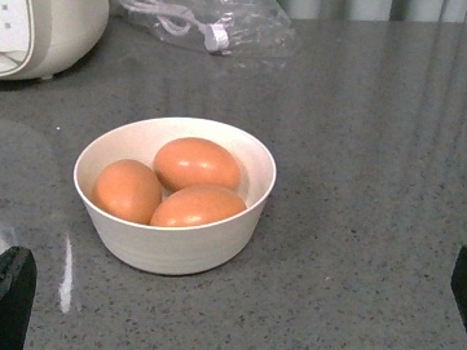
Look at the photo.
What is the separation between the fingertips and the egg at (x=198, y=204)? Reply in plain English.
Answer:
The gap between the jaw tips and the egg at (x=198, y=204) is about 175 millimeters.
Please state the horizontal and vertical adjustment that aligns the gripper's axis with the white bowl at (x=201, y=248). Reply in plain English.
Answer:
To center the white bowl at (x=201, y=248) on the tool axis, the gripper moves 4 millimeters left and 111 millimeters down.
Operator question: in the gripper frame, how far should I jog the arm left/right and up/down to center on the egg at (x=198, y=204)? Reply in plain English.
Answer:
Aligning the claw with the egg at (x=198, y=204) in the end effector's frame takes 5 millimeters left and 95 millimeters down.
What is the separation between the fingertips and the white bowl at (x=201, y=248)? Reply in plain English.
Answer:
The gap between the jaw tips and the white bowl at (x=201, y=248) is about 172 millimeters.
